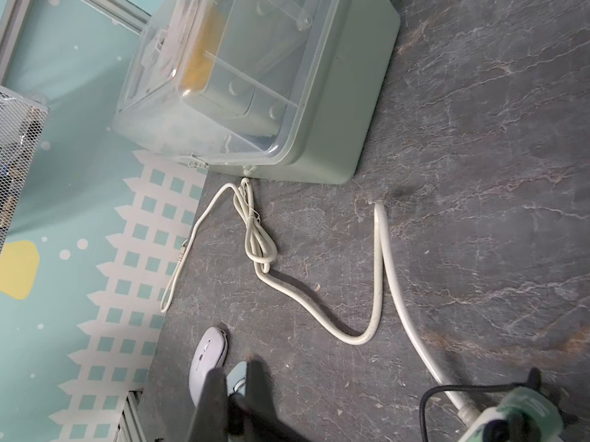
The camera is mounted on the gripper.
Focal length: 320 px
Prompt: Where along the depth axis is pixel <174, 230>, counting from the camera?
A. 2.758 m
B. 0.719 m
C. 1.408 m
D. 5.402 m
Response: B

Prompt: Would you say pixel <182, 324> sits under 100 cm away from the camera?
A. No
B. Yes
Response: B

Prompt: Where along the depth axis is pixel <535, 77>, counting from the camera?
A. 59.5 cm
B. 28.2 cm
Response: B

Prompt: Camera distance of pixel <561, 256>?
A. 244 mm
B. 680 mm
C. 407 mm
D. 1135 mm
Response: A

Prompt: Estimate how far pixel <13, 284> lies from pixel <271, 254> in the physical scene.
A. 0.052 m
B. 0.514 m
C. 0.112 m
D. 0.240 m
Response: B

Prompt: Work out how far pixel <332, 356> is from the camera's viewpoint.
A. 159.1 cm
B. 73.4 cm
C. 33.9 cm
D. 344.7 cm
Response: C

